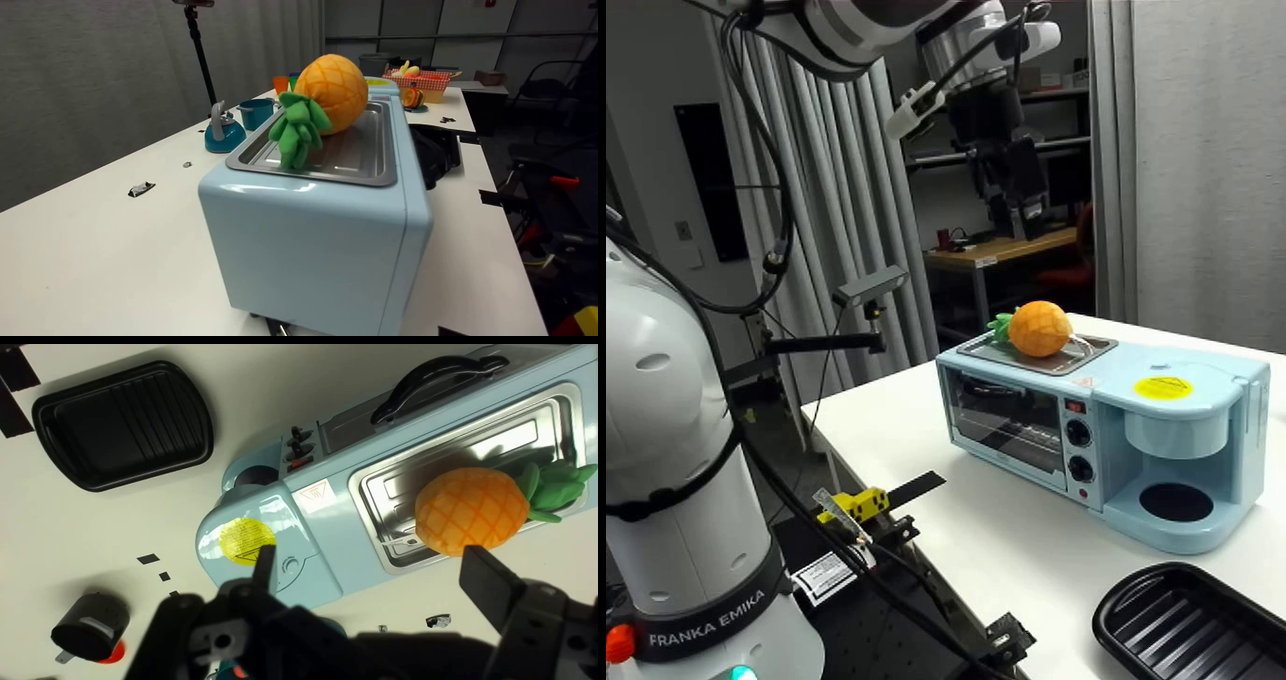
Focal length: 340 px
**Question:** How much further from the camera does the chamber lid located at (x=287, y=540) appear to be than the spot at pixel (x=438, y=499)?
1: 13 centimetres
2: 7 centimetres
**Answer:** 2: 7 centimetres

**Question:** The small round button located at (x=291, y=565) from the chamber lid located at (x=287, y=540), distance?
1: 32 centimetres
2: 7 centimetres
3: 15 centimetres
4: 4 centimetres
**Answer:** 4: 4 centimetres

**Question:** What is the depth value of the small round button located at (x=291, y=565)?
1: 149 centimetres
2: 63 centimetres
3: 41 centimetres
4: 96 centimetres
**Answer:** 3: 41 centimetres

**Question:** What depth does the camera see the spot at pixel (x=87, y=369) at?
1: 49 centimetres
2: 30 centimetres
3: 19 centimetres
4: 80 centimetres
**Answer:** 1: 49 centimetres

